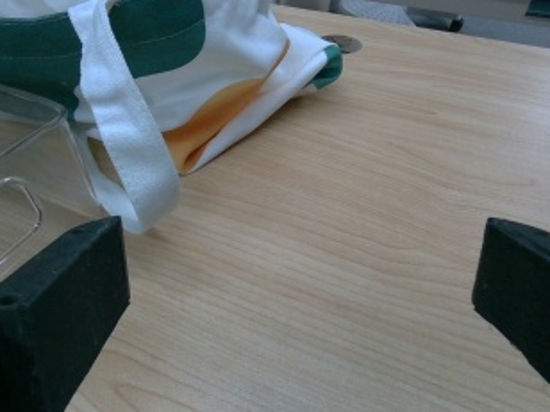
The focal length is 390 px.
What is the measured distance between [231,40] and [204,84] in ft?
0.103

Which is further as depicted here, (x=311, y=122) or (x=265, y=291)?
(x=311, y=122)

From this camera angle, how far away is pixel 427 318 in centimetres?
19.0

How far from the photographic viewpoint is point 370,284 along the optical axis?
20.3 centimetres

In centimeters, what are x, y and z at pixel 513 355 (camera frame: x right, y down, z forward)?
(10.8, 6.8, 17.7)

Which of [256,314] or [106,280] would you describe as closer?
[106,280]

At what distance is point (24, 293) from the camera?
0.197 feet

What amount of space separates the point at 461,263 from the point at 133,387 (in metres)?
0.177

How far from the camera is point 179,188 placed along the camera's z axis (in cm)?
17.9

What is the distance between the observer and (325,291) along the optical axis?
200 millimetres

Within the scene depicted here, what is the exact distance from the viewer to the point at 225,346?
0.586 ft

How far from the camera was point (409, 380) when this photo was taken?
0.169 m

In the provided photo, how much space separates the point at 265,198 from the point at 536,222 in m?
0.164

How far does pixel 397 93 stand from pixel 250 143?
0.144 metres

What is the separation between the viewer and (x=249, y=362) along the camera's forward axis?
0.174 m

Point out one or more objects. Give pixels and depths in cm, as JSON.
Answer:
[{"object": "table", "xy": [386, 198], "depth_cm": 24.8}, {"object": "tote bag", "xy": [227, 74], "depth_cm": 24.4}]

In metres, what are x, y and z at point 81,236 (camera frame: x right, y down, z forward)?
(-0.040, 0.006, 0.079)

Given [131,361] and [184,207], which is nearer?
[131,361]
